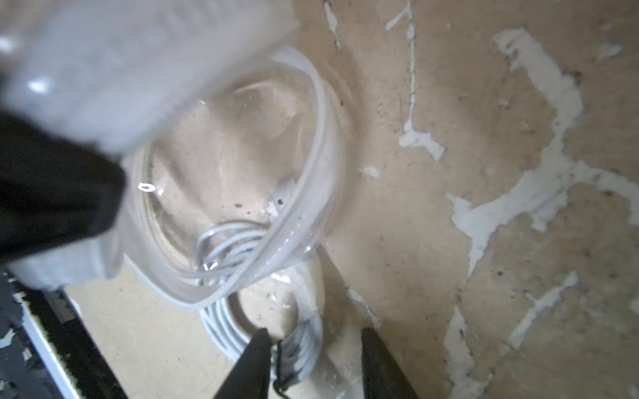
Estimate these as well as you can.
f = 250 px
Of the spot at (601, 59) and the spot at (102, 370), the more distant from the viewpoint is the spot at (102, 370).
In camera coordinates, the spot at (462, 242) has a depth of 9.0 cm.
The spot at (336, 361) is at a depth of 10.3 cm.
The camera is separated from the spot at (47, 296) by 14.8 cm.
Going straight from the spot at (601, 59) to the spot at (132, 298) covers 20.5 cm.
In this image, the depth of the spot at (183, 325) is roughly 12.0 cm.
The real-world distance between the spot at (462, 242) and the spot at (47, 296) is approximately 22.3 cm.
